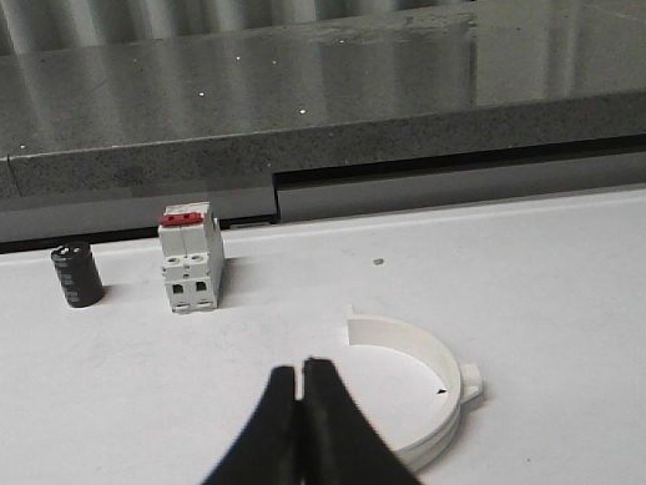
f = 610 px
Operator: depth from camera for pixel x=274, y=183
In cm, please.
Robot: Roughly 58.2 cm
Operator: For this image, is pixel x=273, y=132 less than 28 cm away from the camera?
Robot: No
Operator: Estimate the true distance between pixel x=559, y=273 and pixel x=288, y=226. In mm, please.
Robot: Roughly 242 mm
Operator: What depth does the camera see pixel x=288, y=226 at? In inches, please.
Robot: Roughly 23.1 in
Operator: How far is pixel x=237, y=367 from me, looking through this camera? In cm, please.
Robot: Roughly 40.9 cm
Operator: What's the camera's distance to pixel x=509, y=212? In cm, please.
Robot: Roughly 57.0 cm
